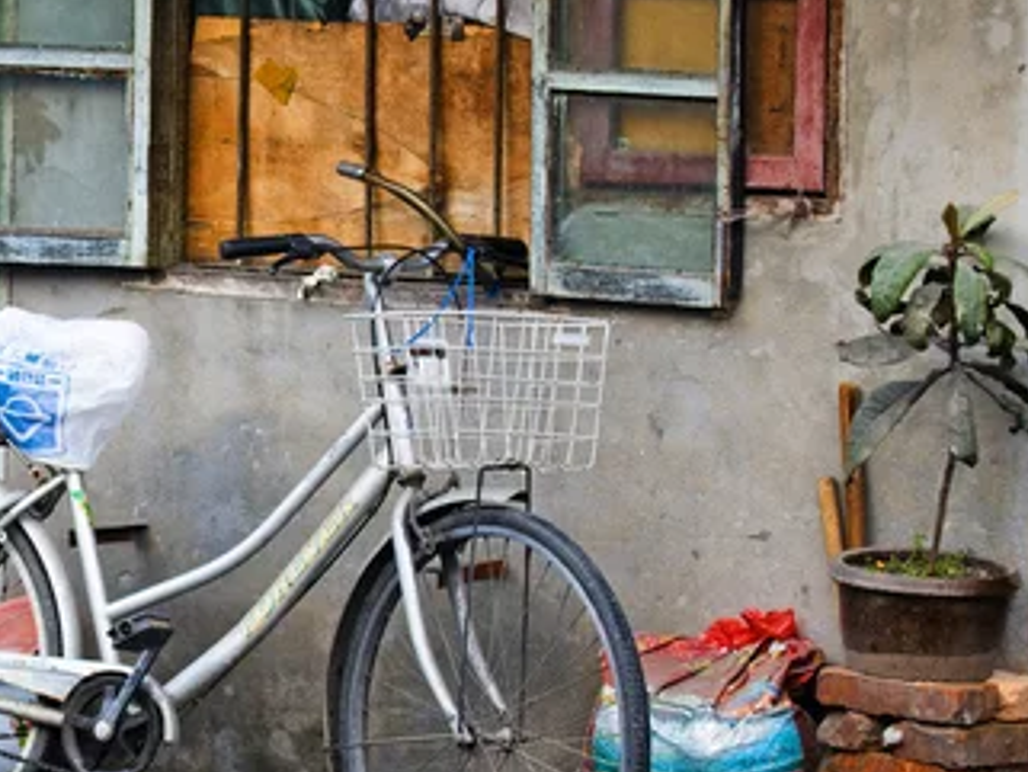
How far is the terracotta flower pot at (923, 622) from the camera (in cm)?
760.5
